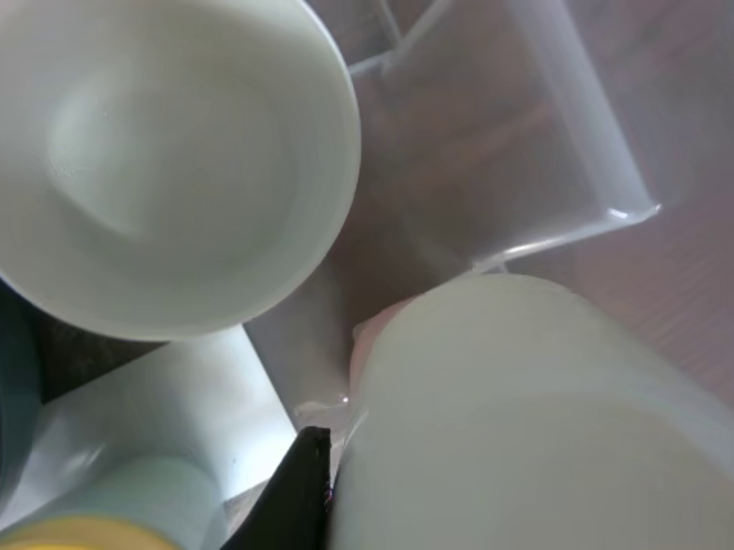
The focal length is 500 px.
> Camera distance of the white bowl at (150, 161)? No need to be exact.
188 millimetres.
> I need to know: is the spot at pixel (268, 520) nearer the camera than the spot at pixel (376, 219) is? Write 1 for yes and 0 for no.
1
> Which is closest to the camera between the spot at pixel (193, 346) and the spot at pixel (581, 213)?
The spot at pixel (193, 346).
> the depth at the spot at pixel (358, 257)? No need to be exact.
222 millimetres.
> Tell me how far it is between the spot at pixel (193, 346) and the white bowl at (150, 161). No need to be exact.
77 millimetres.
> Based on this photo, what's the distance between the spot at pixel (268, 394) and the spot at pixel (46, 234)? No need to be exact.
105 millimetres.
> Report the depth value at the spot at pixel (268, 394). No need to be exact.
209 millimetres.
> Depth to the spot at pixel (46, 234), please. No need to be exact.
158 millimetres.
